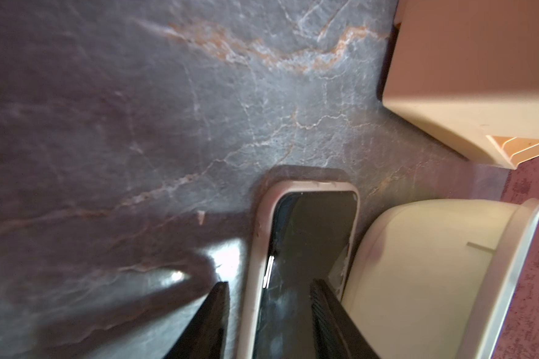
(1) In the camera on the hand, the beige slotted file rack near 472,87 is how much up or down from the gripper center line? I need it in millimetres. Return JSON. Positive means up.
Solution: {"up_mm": 78}
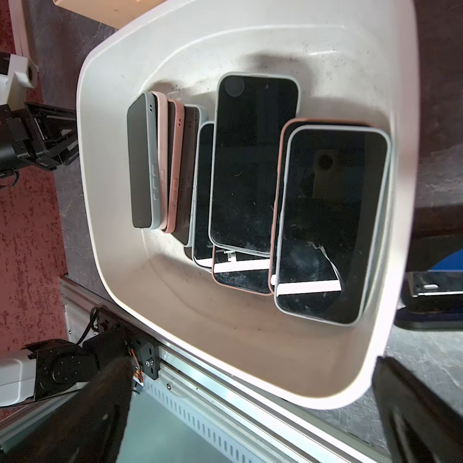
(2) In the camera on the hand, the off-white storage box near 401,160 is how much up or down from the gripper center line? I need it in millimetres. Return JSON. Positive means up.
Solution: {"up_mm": 58}
